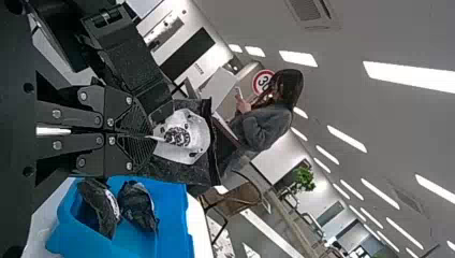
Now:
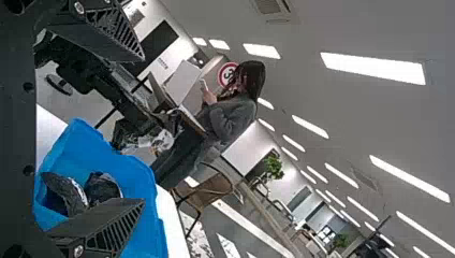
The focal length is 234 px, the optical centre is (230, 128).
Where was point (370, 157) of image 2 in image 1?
[416, 177]
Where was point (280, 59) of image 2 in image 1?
[317, 67]
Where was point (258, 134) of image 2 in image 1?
[289, 143]
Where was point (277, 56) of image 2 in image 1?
[314, 64]
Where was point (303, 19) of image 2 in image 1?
[345, 26]
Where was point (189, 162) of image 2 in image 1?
[219, 170]
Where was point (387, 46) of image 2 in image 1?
[445, 55]
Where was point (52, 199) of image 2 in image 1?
[85, 211]
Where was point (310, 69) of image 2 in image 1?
[350, 78]
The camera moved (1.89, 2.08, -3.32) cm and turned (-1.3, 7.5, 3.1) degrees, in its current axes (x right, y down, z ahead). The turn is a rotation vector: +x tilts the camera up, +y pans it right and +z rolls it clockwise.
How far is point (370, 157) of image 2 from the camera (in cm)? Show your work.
In image 1: (416, 177)
Lens distortion: small
With the camera's turn undone = (416, 177) rotated by (1.3, -7.5, -3.1) degrees = (372, 159)
Shift in x = 372 − 370 = 2 px, too small to triangulate
Estimated depth ≈ 407.1 cm
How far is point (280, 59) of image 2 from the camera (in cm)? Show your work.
In image 1: (317, 67)
Lens distortion: small
With the camera's turn undone = (317, 67) rotated by (1.3, -7.5, -3.1) degrees = (281, 60)
Shift in x = 281 − 280 = 1 px, too small to triangulate
Estimated depth ≈ 411.4 cm
